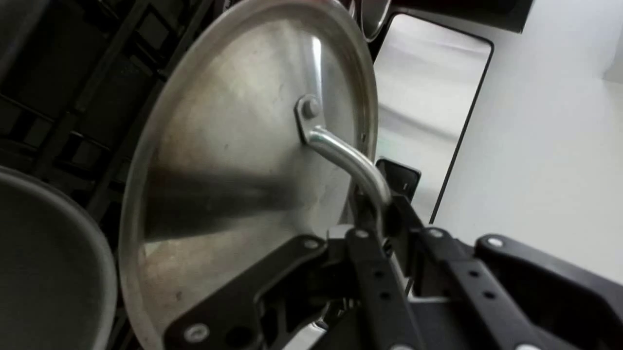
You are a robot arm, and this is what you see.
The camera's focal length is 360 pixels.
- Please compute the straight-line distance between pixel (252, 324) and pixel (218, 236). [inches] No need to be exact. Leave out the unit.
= 3
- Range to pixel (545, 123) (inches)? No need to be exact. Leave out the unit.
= 24
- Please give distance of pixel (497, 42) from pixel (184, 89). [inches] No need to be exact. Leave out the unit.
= 27
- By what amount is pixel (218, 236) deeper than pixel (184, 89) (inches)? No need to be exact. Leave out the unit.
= 1
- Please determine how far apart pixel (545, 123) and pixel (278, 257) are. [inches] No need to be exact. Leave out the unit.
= 25
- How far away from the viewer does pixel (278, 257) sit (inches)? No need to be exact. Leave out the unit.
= 4
